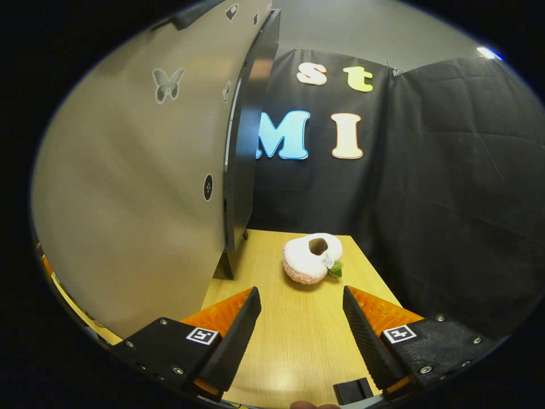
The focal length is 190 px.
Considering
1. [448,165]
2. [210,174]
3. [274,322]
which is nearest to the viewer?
[210,174]

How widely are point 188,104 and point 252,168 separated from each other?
422mm

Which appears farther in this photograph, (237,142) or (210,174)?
(237,142)

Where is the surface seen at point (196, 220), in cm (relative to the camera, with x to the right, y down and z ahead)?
(-10.3, 2.3, 22.9)

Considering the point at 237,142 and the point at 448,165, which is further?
the point at 448,165

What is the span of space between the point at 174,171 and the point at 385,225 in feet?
2.78

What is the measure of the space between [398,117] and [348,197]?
0.57 m

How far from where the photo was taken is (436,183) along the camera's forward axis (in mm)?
495

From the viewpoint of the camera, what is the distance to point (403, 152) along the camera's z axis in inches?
25.60

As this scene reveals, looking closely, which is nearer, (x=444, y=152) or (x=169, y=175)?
(x=169, y=175)

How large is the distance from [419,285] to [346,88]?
117.9 centimetres

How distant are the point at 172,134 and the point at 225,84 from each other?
0.17m

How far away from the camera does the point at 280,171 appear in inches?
31.15

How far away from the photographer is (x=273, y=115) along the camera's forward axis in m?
0.77

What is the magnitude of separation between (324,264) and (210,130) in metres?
0.41

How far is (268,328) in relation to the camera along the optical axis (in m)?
0.30

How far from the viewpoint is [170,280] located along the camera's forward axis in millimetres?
150

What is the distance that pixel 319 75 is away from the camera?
30.07 inches

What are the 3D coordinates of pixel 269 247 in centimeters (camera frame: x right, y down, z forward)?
(-1.3, 16.6, 60.8)

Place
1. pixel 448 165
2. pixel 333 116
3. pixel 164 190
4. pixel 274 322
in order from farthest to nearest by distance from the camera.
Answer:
1. pixel 333 116
2. pixel 448 165
3. pixel 274 322
4. pixel 164 190

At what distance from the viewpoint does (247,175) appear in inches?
19.29

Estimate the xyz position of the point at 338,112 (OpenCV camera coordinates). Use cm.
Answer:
(31.1, -53.2, 75.9)

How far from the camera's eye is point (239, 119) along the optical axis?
0.31m
